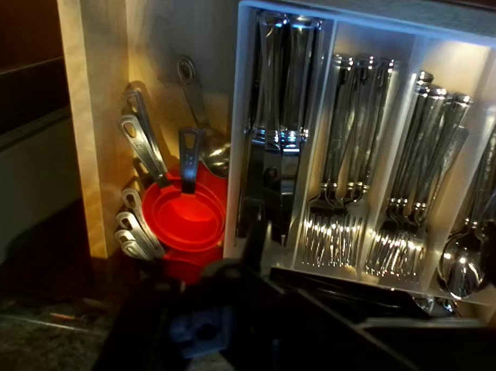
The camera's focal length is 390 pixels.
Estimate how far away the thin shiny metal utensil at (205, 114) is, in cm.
35.8
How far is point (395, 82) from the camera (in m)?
0.339
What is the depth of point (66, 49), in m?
0.301
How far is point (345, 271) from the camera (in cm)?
41.2
